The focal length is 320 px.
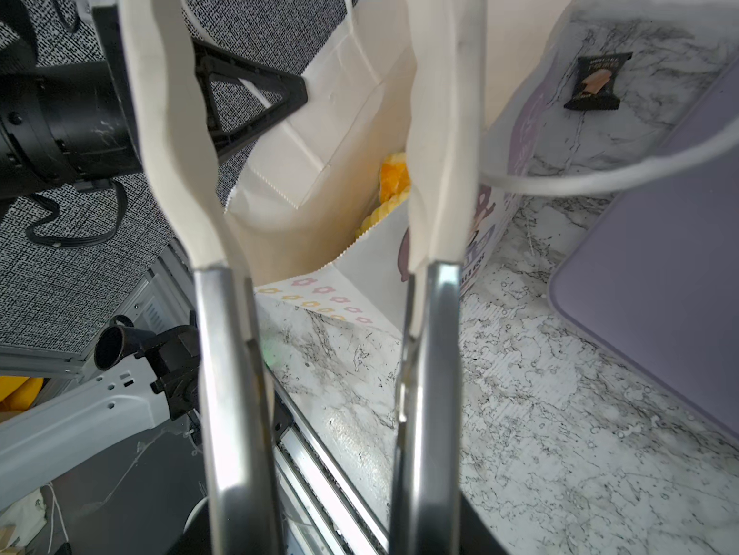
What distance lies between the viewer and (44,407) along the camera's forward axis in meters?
0.265

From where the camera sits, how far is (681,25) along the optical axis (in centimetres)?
42.6

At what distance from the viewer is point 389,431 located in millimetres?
383

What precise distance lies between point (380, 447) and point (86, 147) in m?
0.375

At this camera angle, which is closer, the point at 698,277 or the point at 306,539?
the point at 698,277

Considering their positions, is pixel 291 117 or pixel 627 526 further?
pixel 627 526

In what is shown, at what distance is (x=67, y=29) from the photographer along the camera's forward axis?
0.357 meters

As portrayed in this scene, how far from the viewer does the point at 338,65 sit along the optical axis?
0.697ft

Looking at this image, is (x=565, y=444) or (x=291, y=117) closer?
(x=291, y=117)

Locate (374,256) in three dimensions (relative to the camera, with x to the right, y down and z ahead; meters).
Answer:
(0.001, -0.011, 0.167)

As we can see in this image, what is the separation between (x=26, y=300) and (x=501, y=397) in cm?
71.0

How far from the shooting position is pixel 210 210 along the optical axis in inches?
2.43

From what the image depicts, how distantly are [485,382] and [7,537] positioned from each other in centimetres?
79.4

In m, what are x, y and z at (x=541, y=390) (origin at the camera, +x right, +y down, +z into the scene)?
(0.176, 0.110, 0.355)

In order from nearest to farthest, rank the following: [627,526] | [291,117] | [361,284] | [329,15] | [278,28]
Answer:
1. [361,284]
2. [291,117]
3. [627,526]
4. [278,28]
5. [329,15]

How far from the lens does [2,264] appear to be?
418 millimetres

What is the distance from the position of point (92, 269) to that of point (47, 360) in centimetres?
19.0

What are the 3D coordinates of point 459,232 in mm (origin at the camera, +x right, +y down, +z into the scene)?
(18, -9, 66)

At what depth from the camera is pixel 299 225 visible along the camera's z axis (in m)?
0.230

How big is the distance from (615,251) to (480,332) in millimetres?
161

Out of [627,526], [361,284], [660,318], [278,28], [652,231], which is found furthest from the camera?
[278,28]

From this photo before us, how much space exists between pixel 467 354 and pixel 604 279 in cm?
15.9

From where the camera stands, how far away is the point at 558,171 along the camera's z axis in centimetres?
41.6
